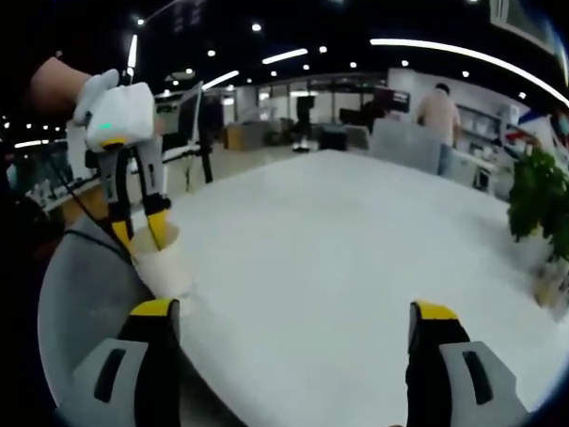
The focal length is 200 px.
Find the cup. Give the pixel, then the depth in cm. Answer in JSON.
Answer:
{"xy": [164, 267], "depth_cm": 18.7}

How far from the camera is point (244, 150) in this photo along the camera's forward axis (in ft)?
16.693

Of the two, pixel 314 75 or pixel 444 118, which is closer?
pixel 444 118

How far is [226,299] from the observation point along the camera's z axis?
270 mm

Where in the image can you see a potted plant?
(545, 208)

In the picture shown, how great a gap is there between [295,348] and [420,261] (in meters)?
0.284

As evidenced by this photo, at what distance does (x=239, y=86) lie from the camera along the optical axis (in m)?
5.018

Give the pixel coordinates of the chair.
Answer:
[75,298]

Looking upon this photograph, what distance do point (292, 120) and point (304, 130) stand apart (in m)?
0.713

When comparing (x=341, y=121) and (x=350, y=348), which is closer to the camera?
(x=350, y=348)

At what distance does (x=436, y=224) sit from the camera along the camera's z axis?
425 millimetres

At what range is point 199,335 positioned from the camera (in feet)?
0.692

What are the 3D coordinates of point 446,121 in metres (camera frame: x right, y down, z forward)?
(1.800, -1.045, 1.508)

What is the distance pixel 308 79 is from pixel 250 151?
9.014 feet

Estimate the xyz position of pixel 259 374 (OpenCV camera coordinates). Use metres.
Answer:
(-0.030, 0.180, 0.168)

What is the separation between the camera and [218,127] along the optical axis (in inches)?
213.83

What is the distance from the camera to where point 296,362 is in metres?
0.183

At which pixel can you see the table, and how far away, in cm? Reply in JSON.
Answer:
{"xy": [339, 251], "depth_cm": 36.3}

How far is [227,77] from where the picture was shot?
4831 millimetres

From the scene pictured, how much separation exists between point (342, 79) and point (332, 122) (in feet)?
4.359

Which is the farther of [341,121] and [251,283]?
[341,121]
